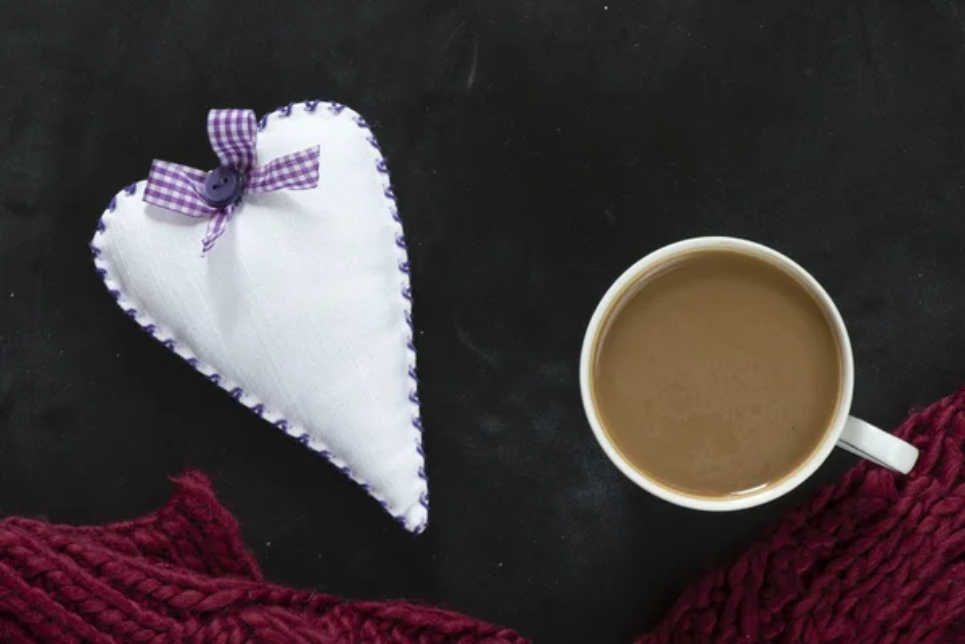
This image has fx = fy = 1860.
* **est. length of the ribbon tail at pixel (287, 173) (cm):** 2.6
* **est. length of the white fabric heart (cm):** 15.5
* **est. length of the purple checkered ribbon (cm):** 6.2
* **the ribbon tail at pixel (287, 173) est. width (cm):** 1.2
* **gripper opening for the white coffee cup (cm):** 8.4
